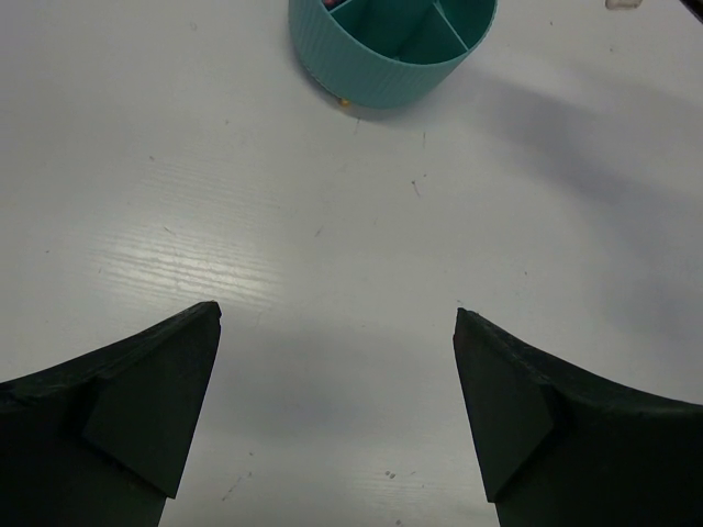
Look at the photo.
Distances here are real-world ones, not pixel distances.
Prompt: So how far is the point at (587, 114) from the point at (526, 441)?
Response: It's about 18.5 in.

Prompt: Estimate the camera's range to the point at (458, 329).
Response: About 5.6 in.

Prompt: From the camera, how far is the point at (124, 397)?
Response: Estimated at 3.5 in.

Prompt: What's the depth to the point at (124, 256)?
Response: The camera is 12.5 in from the point at (124, 256).

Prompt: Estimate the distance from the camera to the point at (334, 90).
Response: Roughly 13.6 in from the viewpoint.

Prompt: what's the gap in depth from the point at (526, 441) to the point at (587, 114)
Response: It's 14.5 in farther away.

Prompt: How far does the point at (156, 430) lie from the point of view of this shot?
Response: Roughly 4.1 in.

